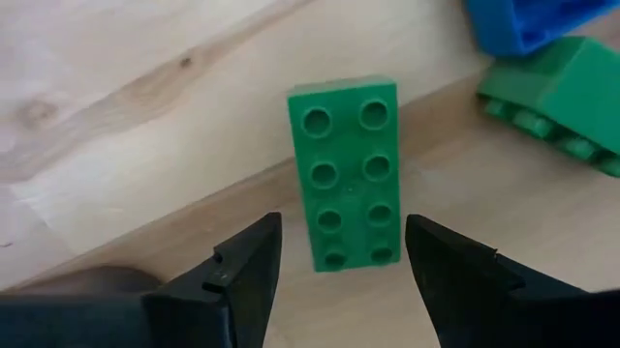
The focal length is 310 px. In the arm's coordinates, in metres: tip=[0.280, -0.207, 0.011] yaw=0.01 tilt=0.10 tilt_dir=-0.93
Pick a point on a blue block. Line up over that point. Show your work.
Blue block: pixel (528, 22)
Where the gripper would land: (341, 231)
Gap right in the image ~ 0.047 m
Gap up in the image ~ 0.066 m
Image right, in the arm's axes = (cos(yaw), sin(yaw)) = (cos(0.01), sin(0.01)) = (1.000, 0.010)
Image up, in the arm's axes = (-sin(yaw), cos(yaw)) = (-0.010, 1.000)
Move = gap right * image right + gap up * image up = 0.047 * (1.000, 0.010) + 0.066 * (-0.010, 1.000) = (0.046, 0.066) m
Target = tip + move = (0.280, -0.207) + (0.046, 0.066) = (0.326, -0.141) m
Distance to move = sqrt(0.046**2 + 0.066**2) = 0.080 m
Lined up to begin with (within 0.02 m)? 0.080 >= 0.02, so no
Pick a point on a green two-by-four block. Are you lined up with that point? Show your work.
Green two-by-four block: pixel (345, 169)
Where the gripper would land: (341, 231)
Gap right in the image ~ 0.000 m
Gap up in the image ~ 0.024 m
Image right, in the arm's axes = (cos(yaw), sin(yaw)) = (cos(0.01), sin(0.01)) = (1.000, 0.010)
Image up, in the arm's axes = (-sin(yaw), cos(yaw)) = (-0.010, 1.000)
Move = gap right * image right + gap up * image up = 0.000 * (1.000, 0.010) + 0.024 * (-0.010, 1.000) = (0.000, 0.024) m
Target = tip + move = (0.280, -0.207) + (0.000, 0.024) = (0.280, -0.183) m
Distance to move = sqrt(0.000**2 + 0.024**2) = 0.024 m
Lined up (within 0.02 m)? 0.024 >= 0.02, so no
